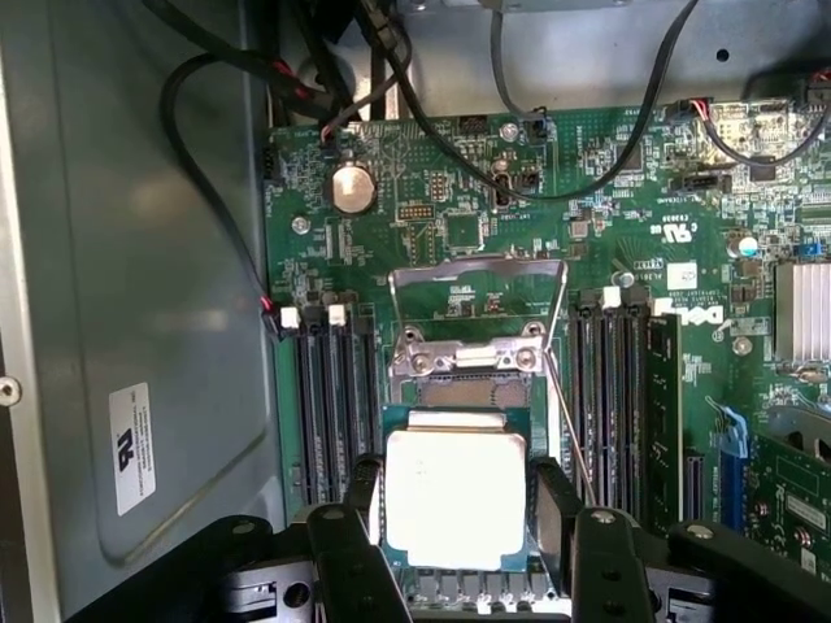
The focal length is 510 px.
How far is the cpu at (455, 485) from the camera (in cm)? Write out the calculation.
True size ≈ 4.4 cm
Edges: (453, 568), (457, 411)
Apparent size = √((457 - 453)² + (568 - 411)²) = 157 px
Depth = focal length · true size / apparent size = 510 · 4.4 / 157 = 14.3 cm
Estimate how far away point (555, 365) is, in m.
0.23
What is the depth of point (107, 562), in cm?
11.5
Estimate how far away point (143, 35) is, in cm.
14.0
